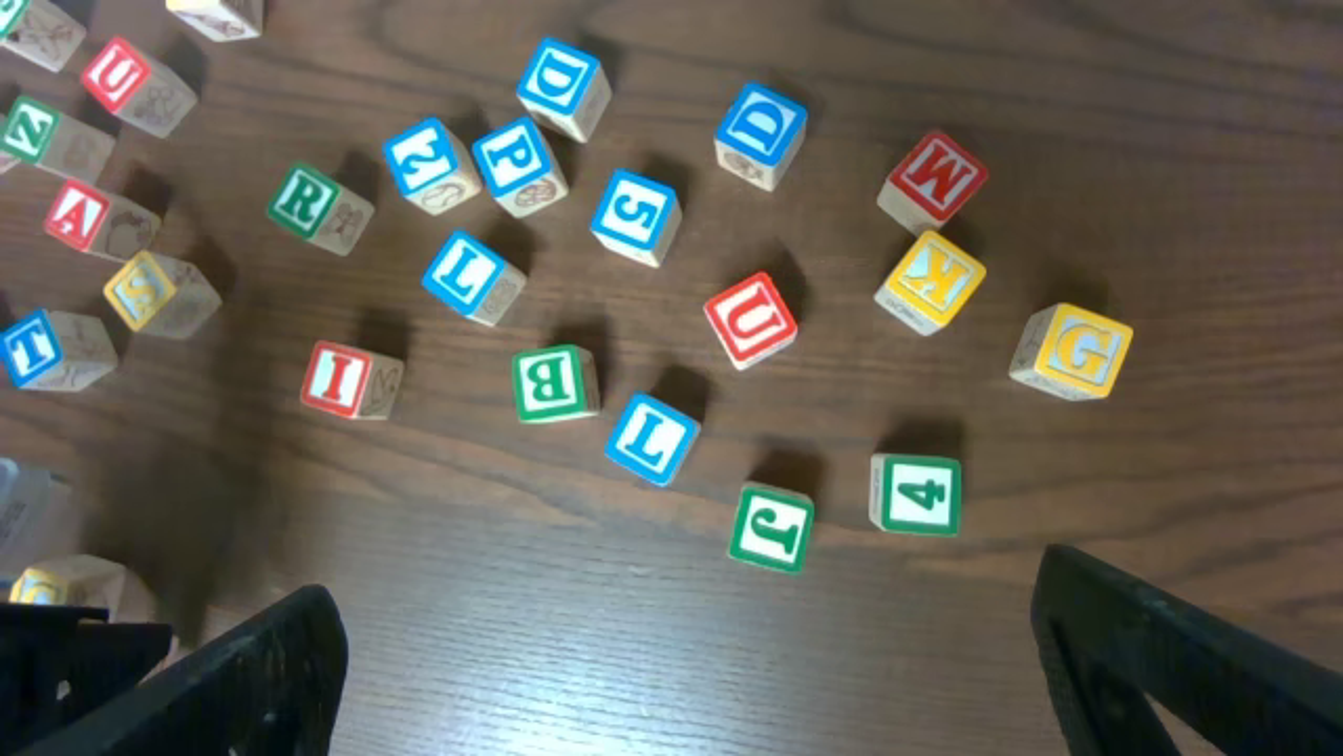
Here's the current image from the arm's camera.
(1) The scattered letter cubes at pixel (750, 318) — how wide is it in reality? Tell me briefly.
Solution: Around 32 mm, I'd say.
(2) Could you estimate how far the scattered letter cubes at pixel (750, 318) is from the camera? Tell me briefly.
Solution: Estimated at 288 mm.
